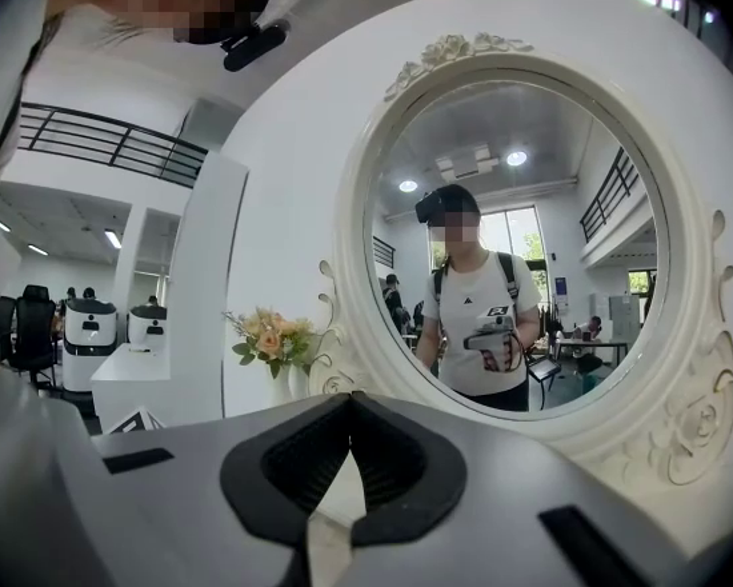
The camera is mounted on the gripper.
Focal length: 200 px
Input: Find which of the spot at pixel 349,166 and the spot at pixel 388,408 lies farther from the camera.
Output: The spot at pixel 349,166.
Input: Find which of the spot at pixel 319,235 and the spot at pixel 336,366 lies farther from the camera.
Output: The spot at pixel 319,235.
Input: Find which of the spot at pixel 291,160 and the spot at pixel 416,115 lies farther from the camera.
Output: The spot at pixel 291,160.
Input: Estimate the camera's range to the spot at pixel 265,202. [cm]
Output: 66.9 cm.
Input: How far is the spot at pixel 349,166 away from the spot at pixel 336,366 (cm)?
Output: 36.9 cm.
